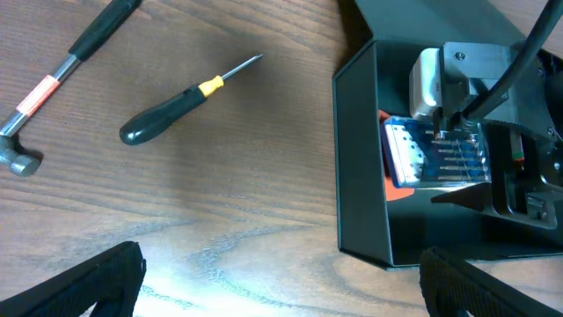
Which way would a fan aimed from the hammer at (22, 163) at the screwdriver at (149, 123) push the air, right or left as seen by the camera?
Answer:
Right.
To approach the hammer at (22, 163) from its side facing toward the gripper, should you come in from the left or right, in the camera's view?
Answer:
Right.
